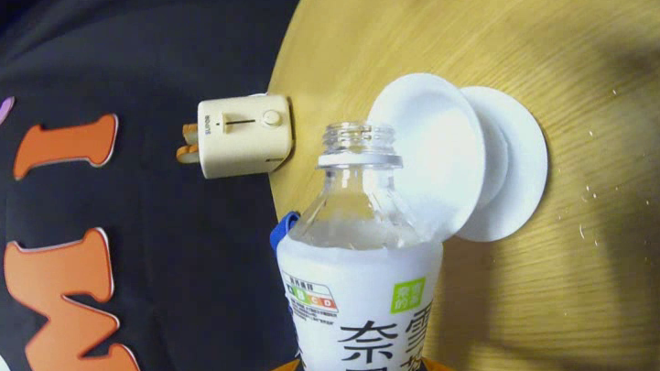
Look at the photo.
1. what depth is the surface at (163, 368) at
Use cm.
That's 38.9 centimeters.
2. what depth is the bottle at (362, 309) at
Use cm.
That's 7.4 centimeters.
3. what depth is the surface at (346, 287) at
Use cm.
That's 7.4 centimeters.
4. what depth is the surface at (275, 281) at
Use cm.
That's 57.6 centimeters.
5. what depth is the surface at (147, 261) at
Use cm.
That's 48.6 centimeters.
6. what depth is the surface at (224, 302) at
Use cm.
That's 50.9 centimeters.
